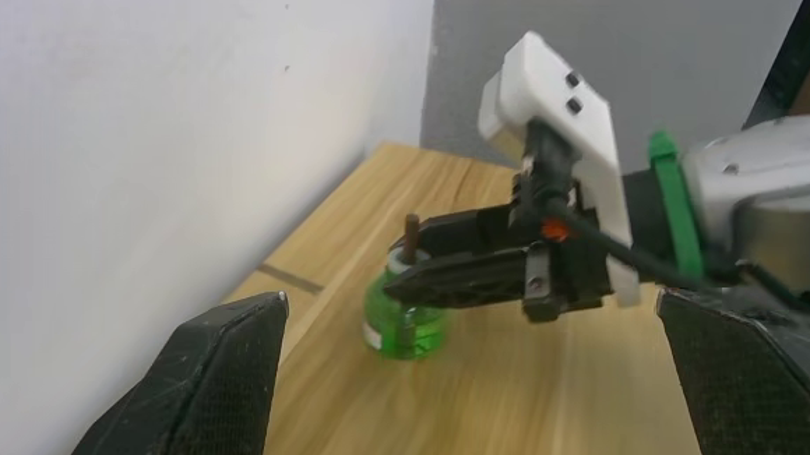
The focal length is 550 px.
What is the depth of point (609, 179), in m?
0.191
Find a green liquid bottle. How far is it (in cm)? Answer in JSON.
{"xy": [401, 331], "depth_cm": 27.9}
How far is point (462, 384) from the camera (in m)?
0.274
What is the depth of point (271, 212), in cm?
37.0
